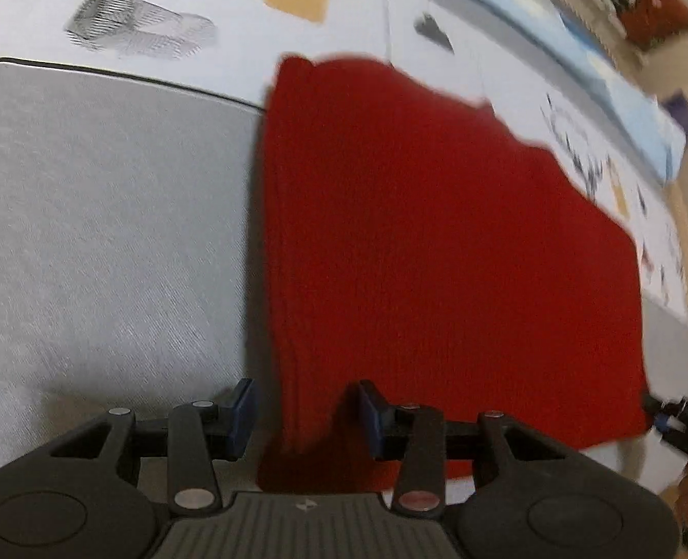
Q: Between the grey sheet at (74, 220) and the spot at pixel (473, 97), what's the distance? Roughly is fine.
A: They're about 39 centimeters apart.
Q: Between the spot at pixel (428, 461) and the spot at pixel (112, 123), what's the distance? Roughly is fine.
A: They're about 23 centimeters apart.
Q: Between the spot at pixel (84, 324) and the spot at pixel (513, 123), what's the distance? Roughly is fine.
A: They're about 46 centimeters apart.
